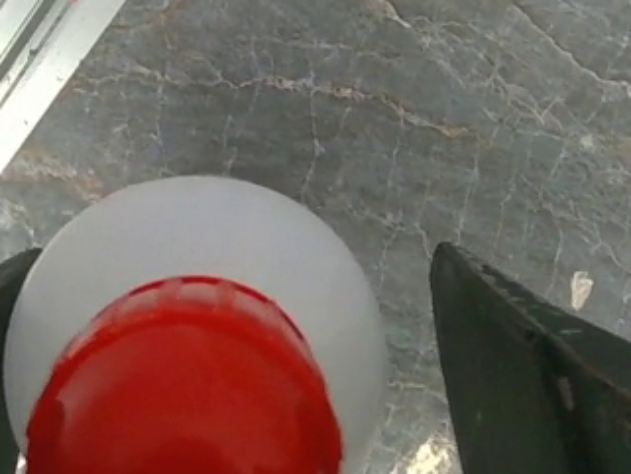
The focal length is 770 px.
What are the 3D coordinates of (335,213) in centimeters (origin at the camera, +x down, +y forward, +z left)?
(-0.7, 21.4, -0.5)

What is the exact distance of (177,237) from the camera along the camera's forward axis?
0.103 metres

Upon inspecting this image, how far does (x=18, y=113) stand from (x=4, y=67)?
1.4 centimetres

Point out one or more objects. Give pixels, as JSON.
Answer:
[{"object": "red-capped white squeeze bottle", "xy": [201, 270]}]

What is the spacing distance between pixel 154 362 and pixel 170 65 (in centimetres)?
14.8

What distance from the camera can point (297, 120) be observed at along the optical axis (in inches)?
8.32

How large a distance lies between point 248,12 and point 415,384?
0.113 meters

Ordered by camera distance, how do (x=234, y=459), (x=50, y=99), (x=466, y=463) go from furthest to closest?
1. (x=50, y=99)
2. (x=466, y=463)
3. (x=234, y=459)

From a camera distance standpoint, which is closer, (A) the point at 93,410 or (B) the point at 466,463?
(A) the point at 93,410

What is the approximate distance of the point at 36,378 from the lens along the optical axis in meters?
0.101

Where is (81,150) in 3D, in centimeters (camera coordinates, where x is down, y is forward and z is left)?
(-2.4, 20.5, 6.4)

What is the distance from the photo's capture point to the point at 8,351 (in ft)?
0.352

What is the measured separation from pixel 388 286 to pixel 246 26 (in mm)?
82

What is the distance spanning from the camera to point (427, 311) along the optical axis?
8.64 inches

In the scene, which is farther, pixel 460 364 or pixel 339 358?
pixel 460 364

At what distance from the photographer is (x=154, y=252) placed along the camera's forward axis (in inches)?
4.01

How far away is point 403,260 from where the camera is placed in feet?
0.714

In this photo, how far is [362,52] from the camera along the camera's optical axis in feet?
0.696
